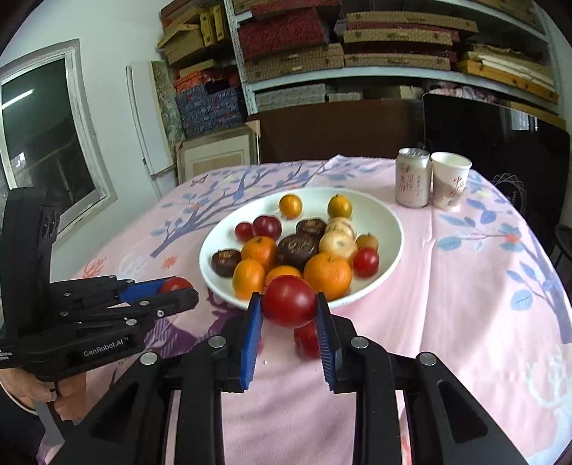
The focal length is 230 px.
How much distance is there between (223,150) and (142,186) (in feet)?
1.950

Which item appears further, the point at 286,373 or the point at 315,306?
the point at 286,373

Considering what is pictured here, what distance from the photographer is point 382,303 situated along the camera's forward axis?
20.9 centimetres

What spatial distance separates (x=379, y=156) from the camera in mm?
1017

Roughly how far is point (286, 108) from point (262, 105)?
0.171 meters

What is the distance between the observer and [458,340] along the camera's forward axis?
0.145m

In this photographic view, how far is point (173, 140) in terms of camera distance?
55.66 inches

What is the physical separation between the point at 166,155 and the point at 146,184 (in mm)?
254

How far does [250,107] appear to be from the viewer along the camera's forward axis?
1172mm

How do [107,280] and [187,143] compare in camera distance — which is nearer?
[107,280]

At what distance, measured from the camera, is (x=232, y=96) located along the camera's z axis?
3.992 feet

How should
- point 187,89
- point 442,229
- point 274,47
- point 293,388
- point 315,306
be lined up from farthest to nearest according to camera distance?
point 187,89
point 274,47
point 442,229
point 293,388
point 315,306

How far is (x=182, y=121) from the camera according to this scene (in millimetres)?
1422

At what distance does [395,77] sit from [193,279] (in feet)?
4.113

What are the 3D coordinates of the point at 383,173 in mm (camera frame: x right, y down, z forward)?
(216, -132, 467)

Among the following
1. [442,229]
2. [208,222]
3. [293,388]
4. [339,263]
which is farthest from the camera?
[208,222]

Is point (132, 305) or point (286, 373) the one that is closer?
point (132, 305)

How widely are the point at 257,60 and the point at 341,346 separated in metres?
1.326

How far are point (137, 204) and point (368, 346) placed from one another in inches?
61.00

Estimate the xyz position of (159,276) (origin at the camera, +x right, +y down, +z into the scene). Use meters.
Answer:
(-0.193, 0.066, 0.309)

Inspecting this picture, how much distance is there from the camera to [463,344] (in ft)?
0.455

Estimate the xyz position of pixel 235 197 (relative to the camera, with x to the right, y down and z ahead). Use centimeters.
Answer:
(-11.2, -7.7, 49.8)

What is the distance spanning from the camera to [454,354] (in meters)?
0.135
